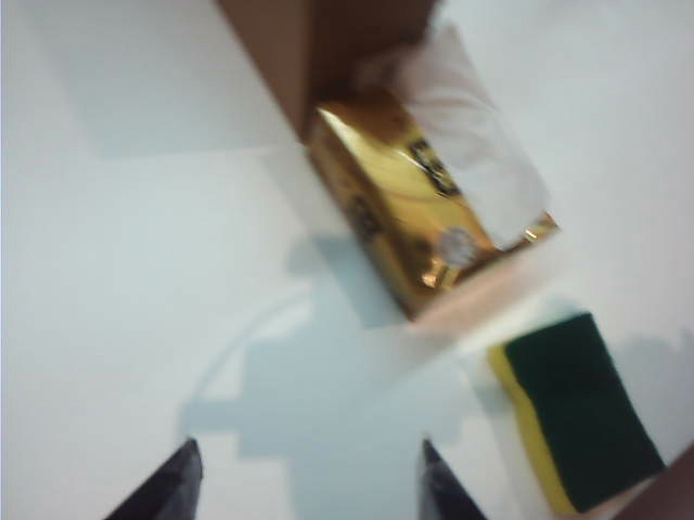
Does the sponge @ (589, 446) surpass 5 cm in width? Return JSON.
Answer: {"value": true}
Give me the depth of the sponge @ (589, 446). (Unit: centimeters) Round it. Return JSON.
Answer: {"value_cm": 30}
